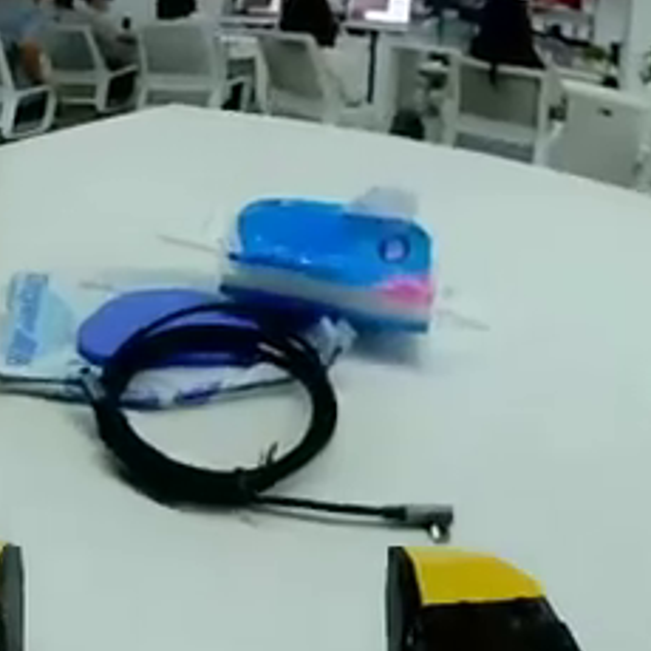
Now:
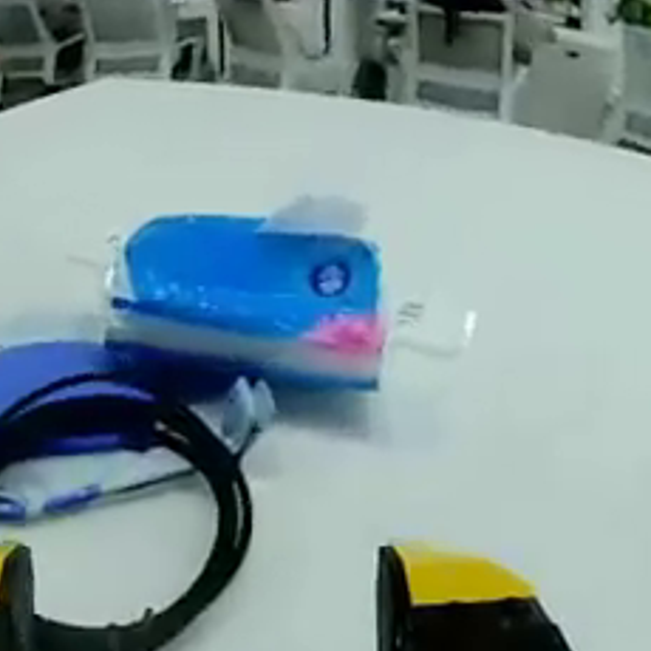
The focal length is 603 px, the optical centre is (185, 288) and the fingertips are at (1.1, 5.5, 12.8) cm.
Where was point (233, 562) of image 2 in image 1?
[326, 433]
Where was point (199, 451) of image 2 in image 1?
[297, 363]
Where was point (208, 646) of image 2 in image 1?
[307, 493]
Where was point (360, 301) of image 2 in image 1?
[416, 267]
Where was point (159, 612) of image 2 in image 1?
[274, 463]
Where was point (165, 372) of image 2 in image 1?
[267, 309]
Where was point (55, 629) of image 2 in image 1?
[190, 473]
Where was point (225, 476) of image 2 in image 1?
[317, 381]
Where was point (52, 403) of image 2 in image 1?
[178, 326]
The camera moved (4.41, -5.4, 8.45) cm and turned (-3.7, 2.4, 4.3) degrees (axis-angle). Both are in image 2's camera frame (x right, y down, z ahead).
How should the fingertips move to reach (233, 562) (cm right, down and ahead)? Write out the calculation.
Match in image 1: (326, 433)
Lens distortion: too large to triangulate
Depth ≈ 20.5 cm
Right of the camera ≈ 1.7 cm
Down from the camera ≈ 10.1 cm
From the fingertips = (right, down, depth) − fingertips = (1.7, 10.1, 20.5) − (1.1, 5.5, 12.8) = (0.6, 4.6, 7.7) cm
Would the fingertips close on that exact spot? no
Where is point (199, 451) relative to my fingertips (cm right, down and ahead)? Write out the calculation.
Match in image 1: (297, 363)
Lens distortion: small
Without the rotation = (297, 363) rotated by (3.7, -2.4, -4.3) degrees = (274, 316)
Parallax in y = 316 − 451 = -135 px
Pixels from centre = 316 − 288 = 28 px
Depth = (focal length × move down − pixels from centre × move ahead) ÷ parallax = (603 × (-5.4) − 28 × 8.45) ÷ (-135) = (-3256.2 − 236.6) ÷ (-135) = -3492.8 ÷ (-135) = 25.9 cm
Right of the camera ≈ 0.6 cm
Down from the camera ≈ 7.2 cm
From the fingertips = (right, down, depth) − fingertips = (0.6, 7.2, 25.9) − (1.1, 5.5, 12.8) = (-0.5, 1.7, 13.1) cm
Would the fingertips close on that exact spot? no
